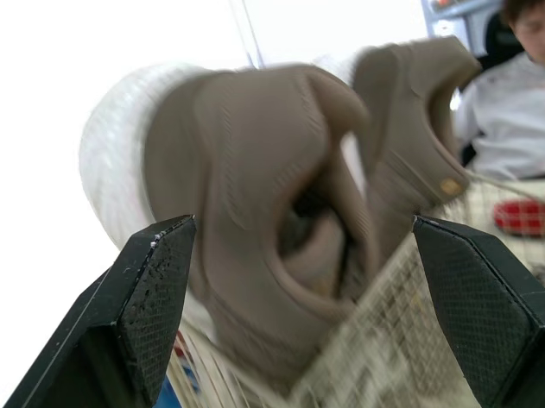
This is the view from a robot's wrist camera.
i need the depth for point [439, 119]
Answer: 23.1 cm
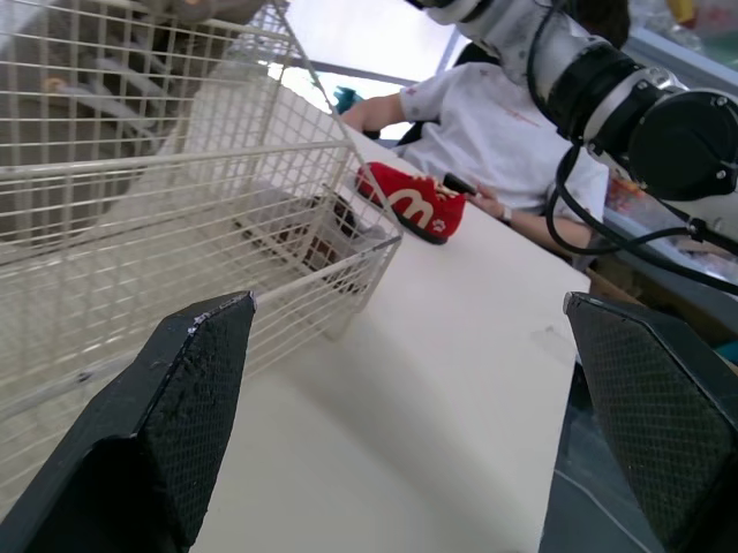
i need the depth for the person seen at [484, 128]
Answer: 102.4 cm
